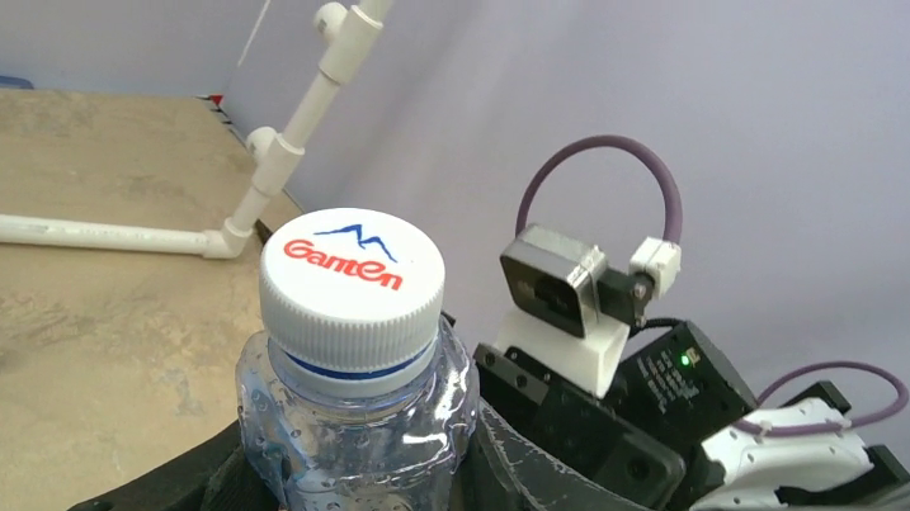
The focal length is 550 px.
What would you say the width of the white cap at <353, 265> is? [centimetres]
about 2.9 cm

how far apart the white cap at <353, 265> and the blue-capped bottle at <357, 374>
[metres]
about 0.018 m

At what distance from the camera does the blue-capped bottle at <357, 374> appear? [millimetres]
about 89 mm

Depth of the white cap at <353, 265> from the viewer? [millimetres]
about 90 mm

